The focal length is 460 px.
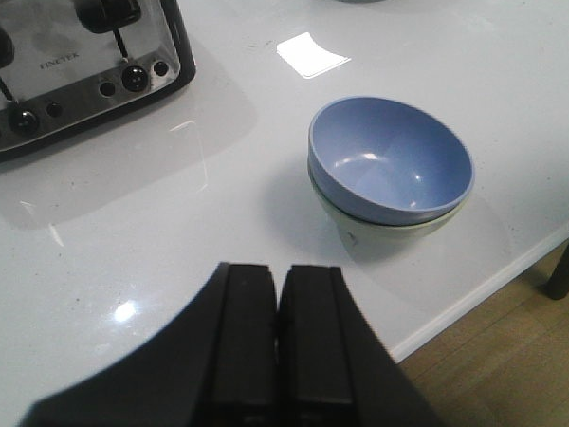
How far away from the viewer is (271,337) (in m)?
0.088

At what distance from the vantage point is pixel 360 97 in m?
0.408

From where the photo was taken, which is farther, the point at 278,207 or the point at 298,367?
the point at 278,207

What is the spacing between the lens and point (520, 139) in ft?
1.537

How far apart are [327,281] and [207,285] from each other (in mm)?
27

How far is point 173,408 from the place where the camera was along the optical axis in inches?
2.61

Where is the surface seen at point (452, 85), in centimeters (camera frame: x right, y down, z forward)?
(18.9, -14.4, 52.2)

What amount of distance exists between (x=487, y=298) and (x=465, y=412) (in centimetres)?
78.1

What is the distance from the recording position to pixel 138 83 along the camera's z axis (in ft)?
1.585

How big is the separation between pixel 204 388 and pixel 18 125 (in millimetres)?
461

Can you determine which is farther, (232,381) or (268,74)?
(268,74)

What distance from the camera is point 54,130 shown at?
0.469 meters

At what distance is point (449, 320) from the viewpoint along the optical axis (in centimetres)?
36.5

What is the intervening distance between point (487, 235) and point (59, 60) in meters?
0.423

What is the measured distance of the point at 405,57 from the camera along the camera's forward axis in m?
0.557

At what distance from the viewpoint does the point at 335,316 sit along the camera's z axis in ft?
0.308

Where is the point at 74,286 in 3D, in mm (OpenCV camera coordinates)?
(-178, 61, 397)

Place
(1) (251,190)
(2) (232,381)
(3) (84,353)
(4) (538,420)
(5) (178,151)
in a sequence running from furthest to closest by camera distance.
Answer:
(4) (538,420) > (5) (178,151) > (1) (251,190) > (3) (84,353) > (2) (232,381)

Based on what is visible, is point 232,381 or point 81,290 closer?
point 232,381

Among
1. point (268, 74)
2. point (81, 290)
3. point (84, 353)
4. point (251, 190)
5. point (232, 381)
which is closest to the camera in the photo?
point (232, 381)

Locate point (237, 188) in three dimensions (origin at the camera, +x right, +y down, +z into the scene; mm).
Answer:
(-46, -24, 450)

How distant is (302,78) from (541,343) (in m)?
0.930

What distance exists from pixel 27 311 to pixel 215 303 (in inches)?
14.02
